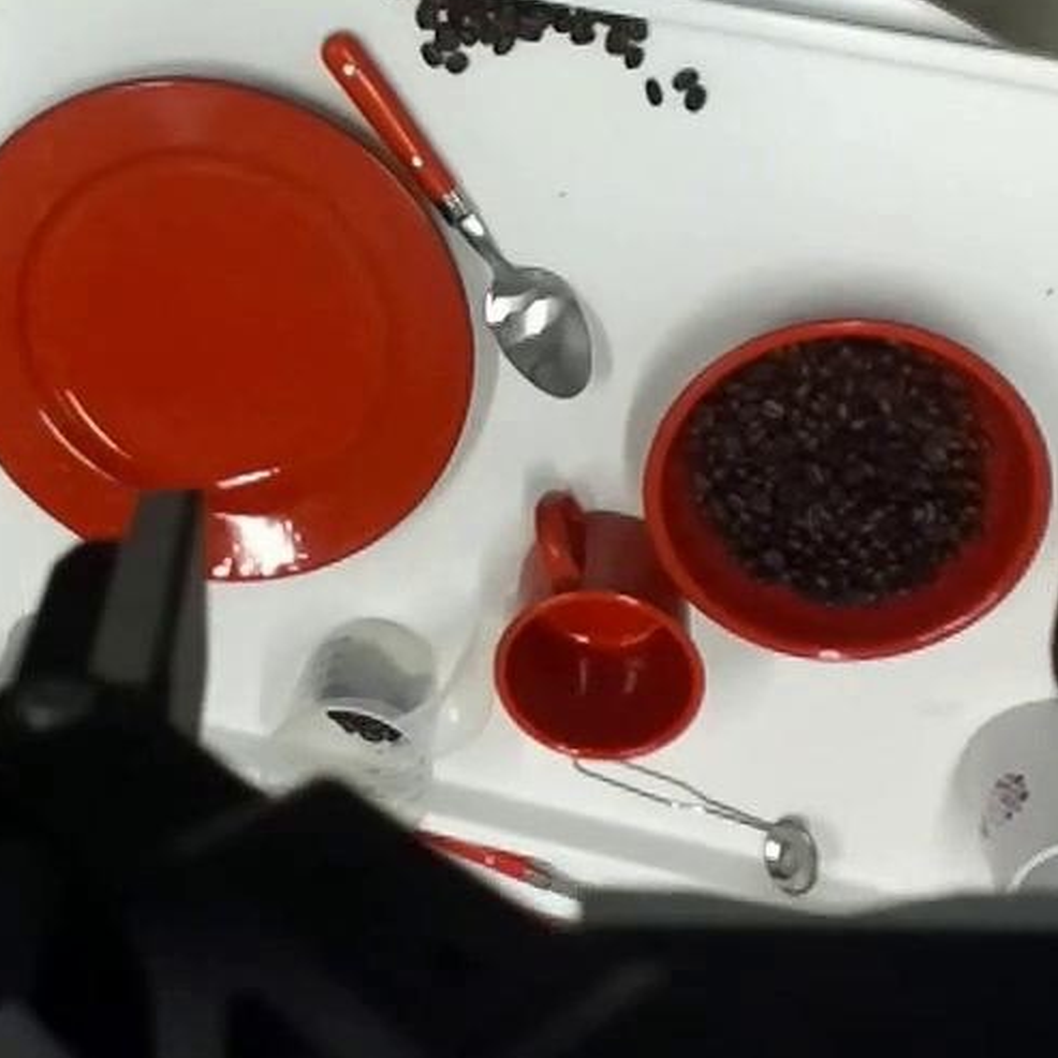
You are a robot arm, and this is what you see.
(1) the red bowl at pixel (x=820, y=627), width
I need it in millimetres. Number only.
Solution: 165
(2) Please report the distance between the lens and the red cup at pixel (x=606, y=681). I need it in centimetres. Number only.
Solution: 72.5
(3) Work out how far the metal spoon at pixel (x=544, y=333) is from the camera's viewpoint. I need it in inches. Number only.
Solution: 27.8
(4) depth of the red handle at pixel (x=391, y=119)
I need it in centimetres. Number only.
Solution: 67.9
